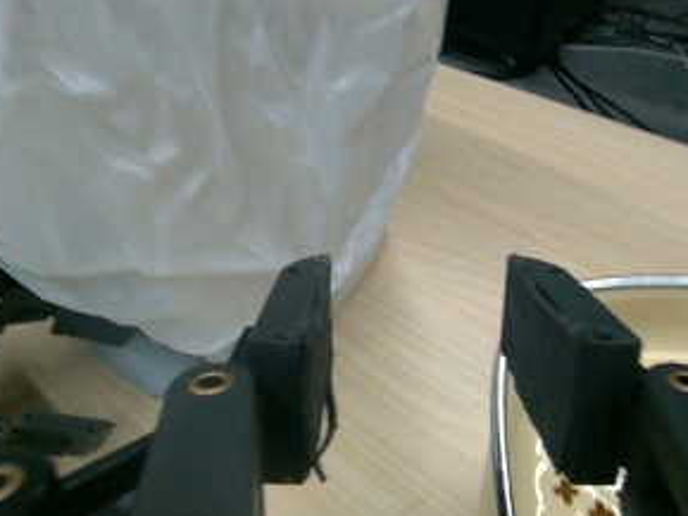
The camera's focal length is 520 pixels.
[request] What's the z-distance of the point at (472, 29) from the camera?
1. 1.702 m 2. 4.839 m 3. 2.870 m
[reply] 1. 1.702 m
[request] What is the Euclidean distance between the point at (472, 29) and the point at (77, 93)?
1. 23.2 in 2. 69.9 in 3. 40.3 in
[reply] 2. 69.9 in
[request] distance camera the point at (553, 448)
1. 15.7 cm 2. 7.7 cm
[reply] 2. 7.7 cm
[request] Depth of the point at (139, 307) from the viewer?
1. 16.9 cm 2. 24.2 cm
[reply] 2. 24.2 cm
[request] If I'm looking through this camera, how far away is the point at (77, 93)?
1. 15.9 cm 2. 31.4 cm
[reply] 1. 15.9 cm
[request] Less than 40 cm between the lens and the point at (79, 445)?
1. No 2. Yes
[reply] 2. Yes
